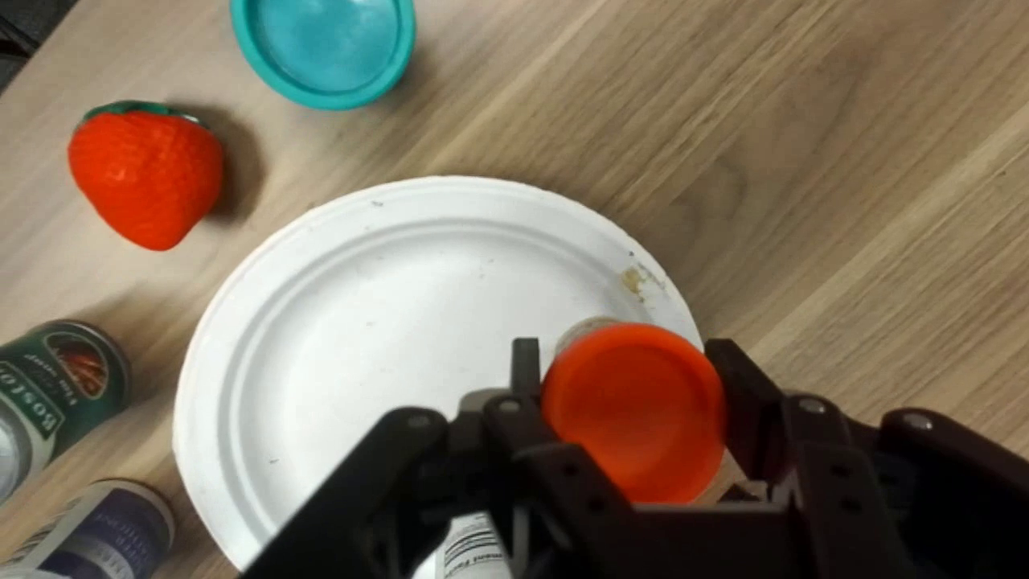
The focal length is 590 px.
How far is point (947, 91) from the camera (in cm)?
24.4
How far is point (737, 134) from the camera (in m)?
0.241
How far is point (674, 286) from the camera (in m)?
0.256
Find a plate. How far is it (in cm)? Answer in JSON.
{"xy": [378, 322], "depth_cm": 24.6}
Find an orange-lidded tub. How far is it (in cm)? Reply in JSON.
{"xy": [635, 414], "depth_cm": 15.2}
